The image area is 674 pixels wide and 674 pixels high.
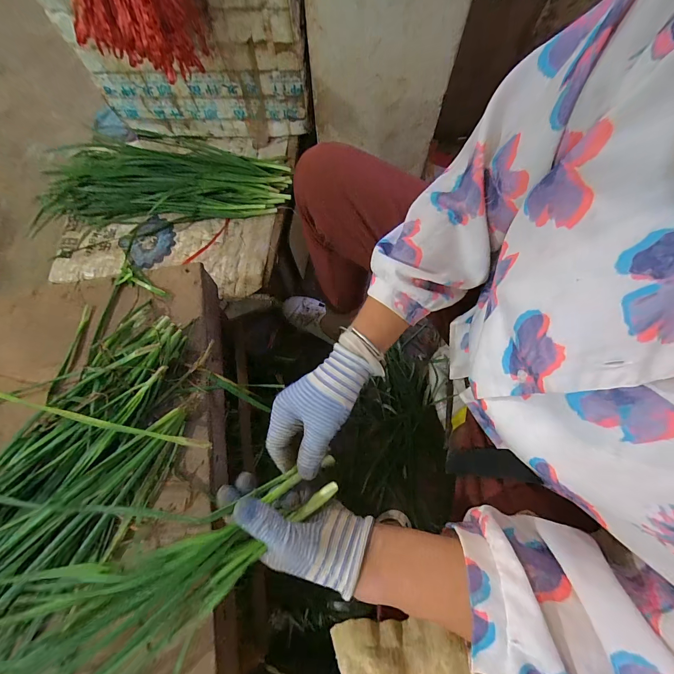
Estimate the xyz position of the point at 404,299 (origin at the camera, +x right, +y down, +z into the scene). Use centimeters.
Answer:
(6.8, -3.8, 32.2)

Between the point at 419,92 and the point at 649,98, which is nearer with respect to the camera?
the point at 649,98

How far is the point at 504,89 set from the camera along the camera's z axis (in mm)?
262

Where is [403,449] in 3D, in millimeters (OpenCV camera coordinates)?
(153, 259, 737)

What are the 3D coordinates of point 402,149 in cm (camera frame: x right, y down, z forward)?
(15.4, -43.8, 74.9)

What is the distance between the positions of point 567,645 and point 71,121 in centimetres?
145.7

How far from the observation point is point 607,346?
17.7cm

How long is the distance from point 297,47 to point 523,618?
2.683ft

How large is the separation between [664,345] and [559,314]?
0.219 ft

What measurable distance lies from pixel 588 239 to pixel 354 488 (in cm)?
66.1

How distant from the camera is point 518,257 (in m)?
0.251

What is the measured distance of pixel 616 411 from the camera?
19.3cm

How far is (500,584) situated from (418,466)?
48.2cm

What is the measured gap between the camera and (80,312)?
1.525 feet

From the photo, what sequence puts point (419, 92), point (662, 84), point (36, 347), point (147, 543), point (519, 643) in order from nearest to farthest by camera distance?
point (662, 84), point (519, 643), point (147, 543), point (36, 347), point (419, 92)

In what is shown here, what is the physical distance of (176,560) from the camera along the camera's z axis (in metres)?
0.267

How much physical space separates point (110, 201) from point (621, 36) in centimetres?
79.6

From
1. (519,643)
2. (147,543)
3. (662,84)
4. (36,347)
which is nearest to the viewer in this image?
(662,84)

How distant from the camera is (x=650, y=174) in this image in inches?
6.42

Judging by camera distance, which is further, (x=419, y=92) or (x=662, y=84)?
(x=419, y=92)

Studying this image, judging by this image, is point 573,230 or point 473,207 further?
point 473,207

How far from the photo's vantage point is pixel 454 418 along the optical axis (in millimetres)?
709

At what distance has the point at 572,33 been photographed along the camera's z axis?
23.0cm
